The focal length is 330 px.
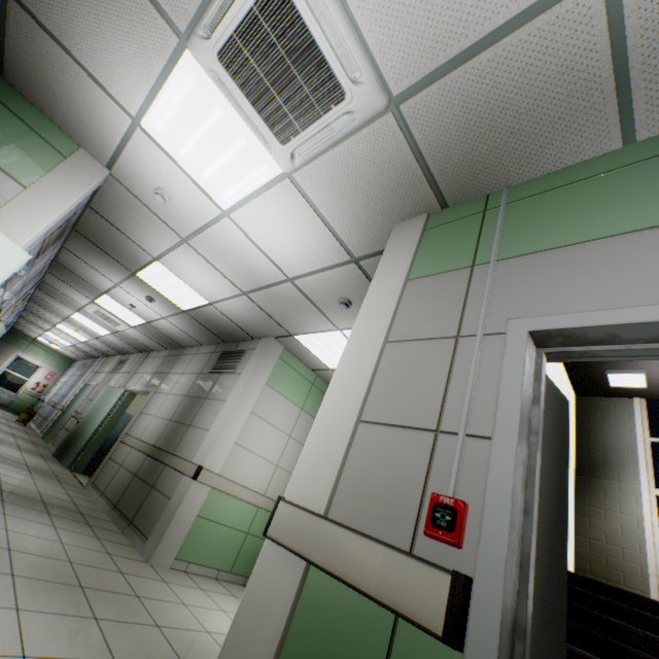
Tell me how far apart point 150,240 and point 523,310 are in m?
4.45

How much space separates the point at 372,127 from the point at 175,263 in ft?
11.4

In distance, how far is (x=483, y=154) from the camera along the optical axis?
6.66 ft

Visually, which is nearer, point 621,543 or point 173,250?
point 173,250

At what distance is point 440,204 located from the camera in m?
2.42

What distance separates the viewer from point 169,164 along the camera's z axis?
121 inches

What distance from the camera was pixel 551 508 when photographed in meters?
1.36

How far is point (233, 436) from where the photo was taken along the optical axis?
4793mm

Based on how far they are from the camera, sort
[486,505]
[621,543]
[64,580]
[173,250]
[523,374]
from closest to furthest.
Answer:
1. [486,505]
2. [523,374]
3. [64,580]
4. [173,250]
5. [621,543]

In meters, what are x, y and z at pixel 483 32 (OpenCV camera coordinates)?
(0.74, -1.43, 1.59)

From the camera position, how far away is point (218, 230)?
3.63 m

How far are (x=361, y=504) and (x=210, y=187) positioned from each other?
300cm

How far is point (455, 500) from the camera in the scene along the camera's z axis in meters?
1.16

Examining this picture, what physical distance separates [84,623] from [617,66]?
14.5ft

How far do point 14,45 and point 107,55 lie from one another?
3.17ft

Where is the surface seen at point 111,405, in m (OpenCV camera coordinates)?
(-5.46, 1.90, 8.27)

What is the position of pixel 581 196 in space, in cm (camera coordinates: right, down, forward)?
(131, -70, 172)

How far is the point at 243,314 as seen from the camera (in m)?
5.16

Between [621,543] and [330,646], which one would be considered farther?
[621,543]

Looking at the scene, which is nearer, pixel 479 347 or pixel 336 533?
pixel 336 533

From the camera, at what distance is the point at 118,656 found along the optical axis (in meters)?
2.04

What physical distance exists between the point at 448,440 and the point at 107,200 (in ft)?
14.9

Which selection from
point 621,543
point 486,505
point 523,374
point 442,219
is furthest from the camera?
point 621,543
